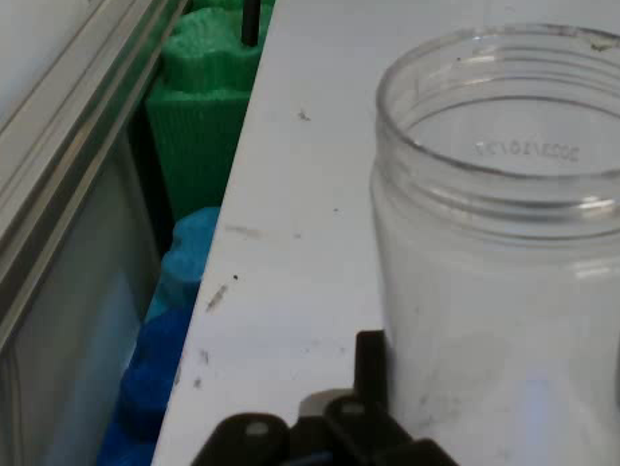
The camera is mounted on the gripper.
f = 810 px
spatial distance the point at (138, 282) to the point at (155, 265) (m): 0.06
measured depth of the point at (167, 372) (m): 0.64
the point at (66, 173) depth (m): 0.56
